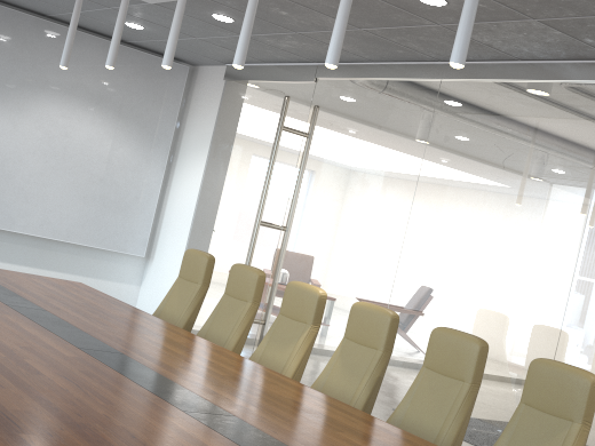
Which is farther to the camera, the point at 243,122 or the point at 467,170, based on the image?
the point at 243,122

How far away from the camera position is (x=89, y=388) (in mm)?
4361

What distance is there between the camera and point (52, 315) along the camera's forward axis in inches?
250

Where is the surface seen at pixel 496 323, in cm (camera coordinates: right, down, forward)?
(155, 78, 786)

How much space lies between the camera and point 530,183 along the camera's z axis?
7.85m

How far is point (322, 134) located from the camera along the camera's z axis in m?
10.4

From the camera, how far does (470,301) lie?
8.14 metres

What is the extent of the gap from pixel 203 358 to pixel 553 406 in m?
2.07

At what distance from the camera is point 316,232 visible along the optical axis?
1012cm

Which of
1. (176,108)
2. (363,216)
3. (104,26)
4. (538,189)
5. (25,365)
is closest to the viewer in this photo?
(25,365)

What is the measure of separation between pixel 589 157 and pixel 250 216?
4.69 meters

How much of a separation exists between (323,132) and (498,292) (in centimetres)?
317

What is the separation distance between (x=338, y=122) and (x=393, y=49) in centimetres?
138

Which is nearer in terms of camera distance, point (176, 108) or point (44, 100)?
point (44, 100)

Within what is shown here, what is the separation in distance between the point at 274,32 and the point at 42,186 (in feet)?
13.1

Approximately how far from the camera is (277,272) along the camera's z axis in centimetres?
1056

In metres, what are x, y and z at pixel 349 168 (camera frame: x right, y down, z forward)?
(0.51, -0.53, 9.87)

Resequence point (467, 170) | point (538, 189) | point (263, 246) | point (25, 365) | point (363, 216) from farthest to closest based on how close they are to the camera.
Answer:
point (263, 246), point (363, 216), point (467, 170), point (538, 189), point (25, 365)

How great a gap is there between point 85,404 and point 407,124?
5779 mm

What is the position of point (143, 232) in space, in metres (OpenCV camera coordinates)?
(-1.92, 0.12, 12.87)

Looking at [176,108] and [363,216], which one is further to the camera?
[176,108]

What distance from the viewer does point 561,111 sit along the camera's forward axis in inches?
304

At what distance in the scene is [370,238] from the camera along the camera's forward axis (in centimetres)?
939
